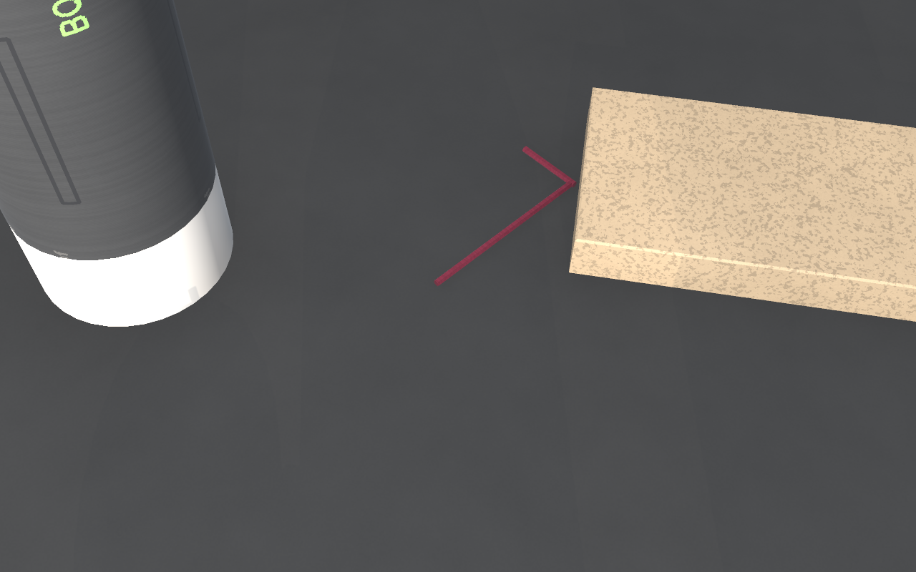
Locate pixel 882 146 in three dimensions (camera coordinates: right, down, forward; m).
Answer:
(0.177, -0.058, 0.396)

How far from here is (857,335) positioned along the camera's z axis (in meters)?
0.363

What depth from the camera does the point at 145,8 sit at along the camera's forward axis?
27.4 centimetres

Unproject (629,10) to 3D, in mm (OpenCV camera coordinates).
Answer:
(87, -140, 482)

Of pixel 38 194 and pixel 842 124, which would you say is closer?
pixel 38 194

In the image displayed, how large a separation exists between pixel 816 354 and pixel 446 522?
0.506 ft

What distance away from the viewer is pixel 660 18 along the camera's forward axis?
479 millimetres

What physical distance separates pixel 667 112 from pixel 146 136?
21.8 centimetres

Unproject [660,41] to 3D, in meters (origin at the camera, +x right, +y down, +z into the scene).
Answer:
(0.100, -0.120, 0.467)

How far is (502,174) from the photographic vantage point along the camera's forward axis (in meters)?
0.410

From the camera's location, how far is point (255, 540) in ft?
1.011

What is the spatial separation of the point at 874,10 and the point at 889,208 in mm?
163

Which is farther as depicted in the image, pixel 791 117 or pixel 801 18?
pixel 801 18

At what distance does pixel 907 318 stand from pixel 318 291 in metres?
0.228

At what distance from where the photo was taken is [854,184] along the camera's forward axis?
0.382m

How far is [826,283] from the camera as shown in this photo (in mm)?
357

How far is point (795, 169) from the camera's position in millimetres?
387

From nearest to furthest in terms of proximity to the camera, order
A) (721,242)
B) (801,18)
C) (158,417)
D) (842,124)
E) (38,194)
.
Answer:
(38,194) → (158,417) → (721,242) → (842,124) → (801,18)

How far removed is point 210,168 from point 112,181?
1.91 inches

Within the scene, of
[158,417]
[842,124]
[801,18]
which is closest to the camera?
[158,417]

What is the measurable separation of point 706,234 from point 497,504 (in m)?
0.133

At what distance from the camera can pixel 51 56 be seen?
25.9cm

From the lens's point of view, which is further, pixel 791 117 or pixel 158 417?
pixel 791 117
